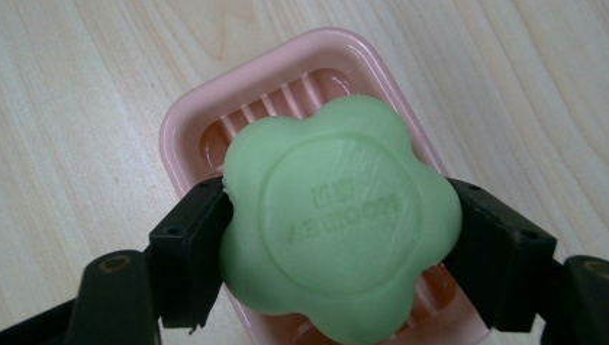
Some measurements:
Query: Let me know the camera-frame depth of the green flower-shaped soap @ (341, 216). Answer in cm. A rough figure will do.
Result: The green flower-shaped soap @ (341, 216) sits about 7 centimeters away.
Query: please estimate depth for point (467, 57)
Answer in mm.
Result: About 146 millimeters from the camera.
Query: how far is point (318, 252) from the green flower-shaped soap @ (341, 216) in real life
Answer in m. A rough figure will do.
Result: Somewhere around 0.01 meters.
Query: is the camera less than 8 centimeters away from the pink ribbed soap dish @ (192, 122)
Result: no
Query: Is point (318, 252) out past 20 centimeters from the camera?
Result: no
